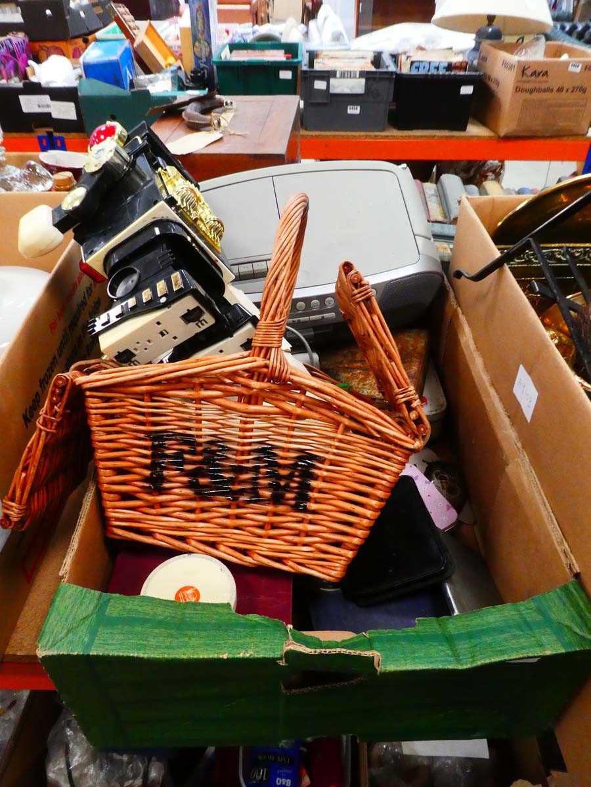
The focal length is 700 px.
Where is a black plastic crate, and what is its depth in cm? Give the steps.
Pixel: (350, 101)
Edges: (303, 105), (393, 88)
Size in the image = sqrt((393 - 303)^2 + (105 - 88)^2) = 92 px
Actual size: about 37.0 cm
Depth = focal length * actual size / size in the image = 700 * 37.0 / 92 = 281.5 cm
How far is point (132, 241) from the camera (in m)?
1.25
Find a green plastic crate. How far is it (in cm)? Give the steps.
Pixel: (259, 71)
Edges: (217, 72), (299, 69)
Size in the image = sqrt((299 - 217)^2 + (72 - 69)^2) = 82 px
Actual size: about 32.1 cm
Depth = focal length * actual size / size in the image = 700 * 32.1 / 82 = 274.0 cm
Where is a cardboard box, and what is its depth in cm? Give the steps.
Pixel: (119, 103)
Edges: (81, 103), (204, 91)
Size in the image = sqrt((204 - 81)^2 + (103 - 91)^2) = 124 px
Actual size: about 39.9 cm
Depth = focal length * actual size / size in the image = 700 * 39.9 / 124 = 225.2 cm
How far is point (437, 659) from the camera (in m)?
1.10
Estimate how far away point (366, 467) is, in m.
1.22
